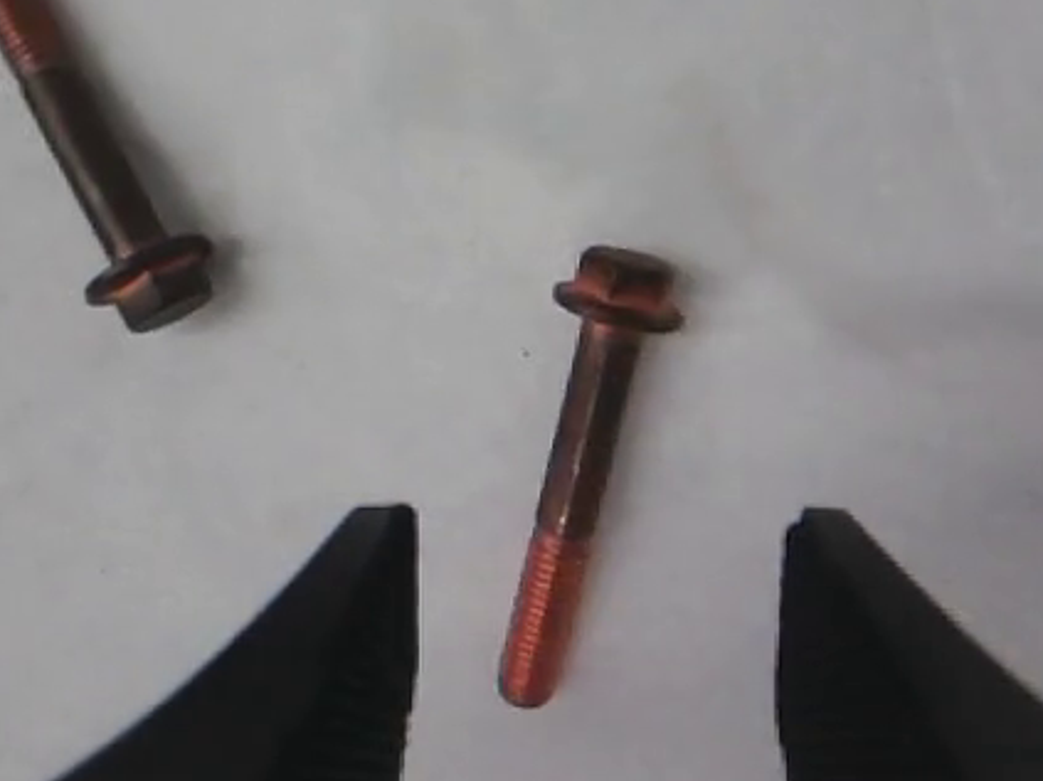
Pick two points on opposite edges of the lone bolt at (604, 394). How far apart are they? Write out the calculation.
Physical span ≈ 6.6 cm
Endpoints: (566, 659), (626, 250)
Span in pixels = √((626 - 566)² + (659 - 250)²) = 413 px
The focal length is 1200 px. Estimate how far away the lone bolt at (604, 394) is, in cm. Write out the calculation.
Distance from the camera = focal length × physical span / span in pixels = 1200 × 6.6 / 413 = 19.2 cm
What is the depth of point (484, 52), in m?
0.184
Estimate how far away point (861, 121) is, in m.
0.178
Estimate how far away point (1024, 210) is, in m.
0.176
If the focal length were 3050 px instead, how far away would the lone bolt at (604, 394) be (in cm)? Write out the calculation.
Distance from the camera = focal length × physical span / span in pixels = 3050 × 6.6 / 413 = 48.7 cm
